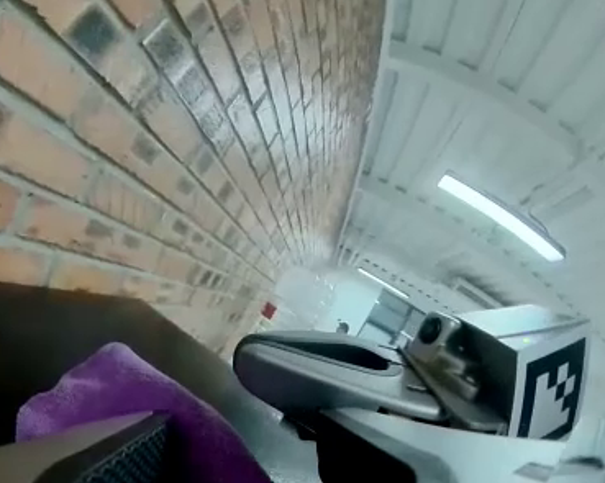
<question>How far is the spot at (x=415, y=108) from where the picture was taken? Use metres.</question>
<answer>1.90</answer>
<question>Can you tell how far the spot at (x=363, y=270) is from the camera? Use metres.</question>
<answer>4.06</answer>
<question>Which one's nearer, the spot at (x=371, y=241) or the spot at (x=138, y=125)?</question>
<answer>spot at (x=138, y=125)</answer>
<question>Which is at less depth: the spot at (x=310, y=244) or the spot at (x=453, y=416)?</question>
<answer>spot at (x=453, y=416)</answer>
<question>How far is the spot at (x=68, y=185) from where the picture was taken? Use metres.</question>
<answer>0.19</answer>
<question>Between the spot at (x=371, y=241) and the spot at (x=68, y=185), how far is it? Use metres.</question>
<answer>4.14</answer>
